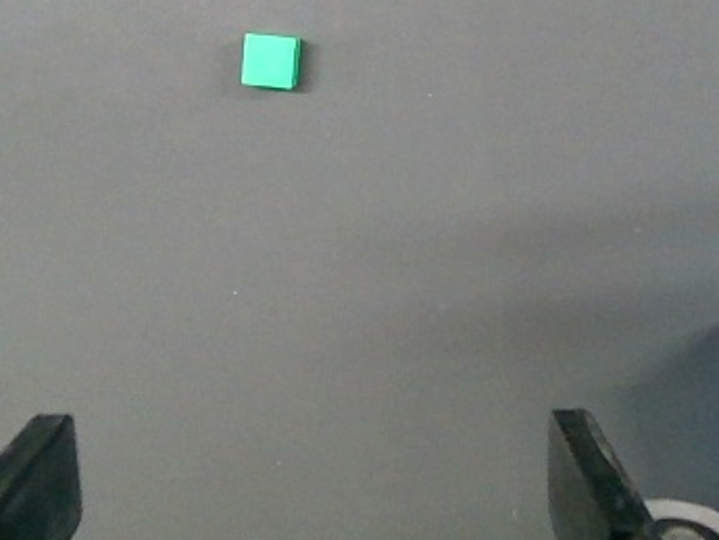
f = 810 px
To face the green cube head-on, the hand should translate 58 mm left and 92 mm up.
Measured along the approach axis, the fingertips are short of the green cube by 407 mm.
